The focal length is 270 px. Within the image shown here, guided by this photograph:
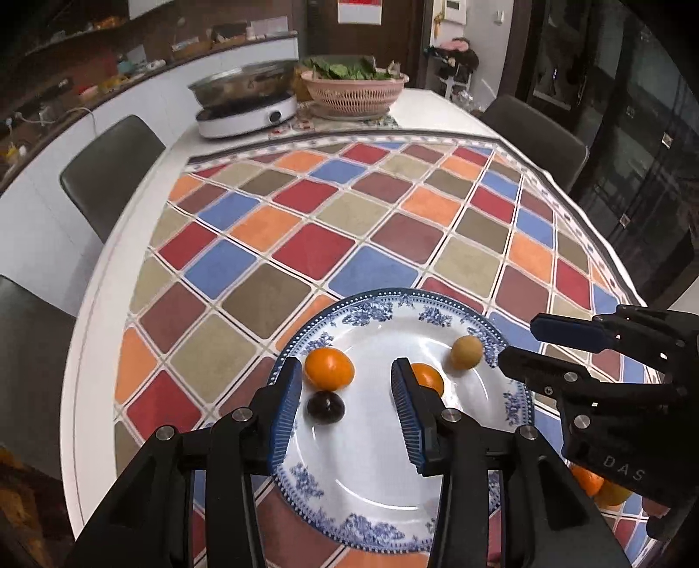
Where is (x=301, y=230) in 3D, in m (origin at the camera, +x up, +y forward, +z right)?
(0.077, 0.303, -0.053)

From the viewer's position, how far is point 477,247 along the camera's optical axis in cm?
29.2

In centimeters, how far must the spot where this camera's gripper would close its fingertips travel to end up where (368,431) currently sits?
8.6

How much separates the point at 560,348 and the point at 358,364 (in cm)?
22.0

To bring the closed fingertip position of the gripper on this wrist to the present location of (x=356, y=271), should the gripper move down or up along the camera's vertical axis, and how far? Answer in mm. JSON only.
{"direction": "up", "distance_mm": 60}

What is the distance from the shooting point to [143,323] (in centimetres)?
23.3

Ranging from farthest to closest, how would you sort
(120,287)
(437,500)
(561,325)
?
1. (120,287)
2. (437,500)
3. (561,325)

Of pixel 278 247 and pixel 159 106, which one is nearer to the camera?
pixel 278 247

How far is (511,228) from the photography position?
1.041 feet

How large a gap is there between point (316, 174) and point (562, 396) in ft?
1.302

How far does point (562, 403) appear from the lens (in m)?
0.078

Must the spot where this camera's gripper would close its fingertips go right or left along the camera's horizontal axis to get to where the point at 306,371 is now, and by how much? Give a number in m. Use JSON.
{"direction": "left", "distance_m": 0.028}

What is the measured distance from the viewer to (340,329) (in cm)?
22.3

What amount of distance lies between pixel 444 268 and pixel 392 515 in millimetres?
237

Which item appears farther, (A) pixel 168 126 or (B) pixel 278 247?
(A) pixel 168 126

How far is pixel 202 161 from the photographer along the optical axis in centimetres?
42.7

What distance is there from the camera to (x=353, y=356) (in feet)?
0.707

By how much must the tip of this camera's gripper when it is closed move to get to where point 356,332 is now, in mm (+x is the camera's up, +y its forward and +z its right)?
(5, 93, 8)

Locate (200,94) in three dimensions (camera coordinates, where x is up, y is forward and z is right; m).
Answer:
(0.443, 0.396, -0.318)

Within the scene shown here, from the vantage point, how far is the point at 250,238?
29.8cm

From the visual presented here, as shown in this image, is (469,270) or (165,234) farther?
(165,234)

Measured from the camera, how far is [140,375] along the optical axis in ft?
0.658

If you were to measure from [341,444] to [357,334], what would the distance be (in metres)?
0.091

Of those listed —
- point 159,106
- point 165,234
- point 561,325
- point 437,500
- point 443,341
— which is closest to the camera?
point 561,325

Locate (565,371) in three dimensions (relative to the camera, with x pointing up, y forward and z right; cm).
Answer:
(-3.4, 9.0, 10.1)

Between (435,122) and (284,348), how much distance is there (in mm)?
645

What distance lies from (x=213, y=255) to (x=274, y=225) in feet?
0.266
